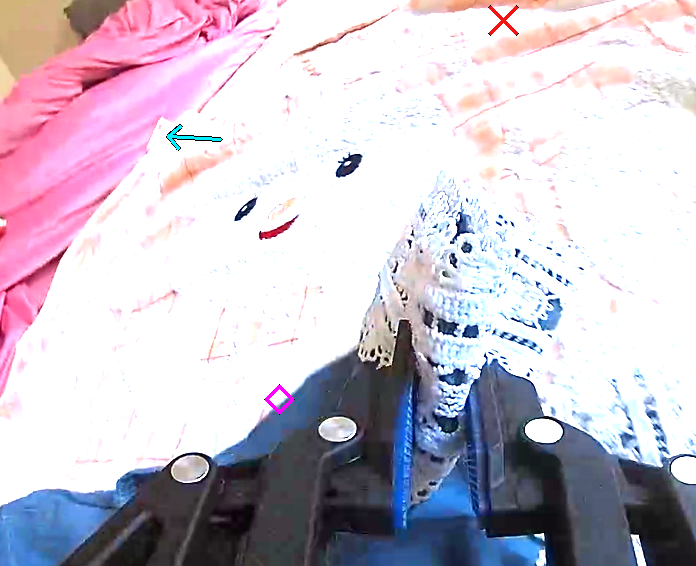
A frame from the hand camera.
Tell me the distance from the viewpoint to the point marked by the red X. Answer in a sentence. In this image, the depth of the point marked by the red X is roughly 42.9 cm.
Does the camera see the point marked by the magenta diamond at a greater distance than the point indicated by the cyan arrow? No.
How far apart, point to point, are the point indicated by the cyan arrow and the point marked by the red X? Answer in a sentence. A string stretched from the point indicated by the cyan arrow to the point marked by the red X would measure 61.0 cm.
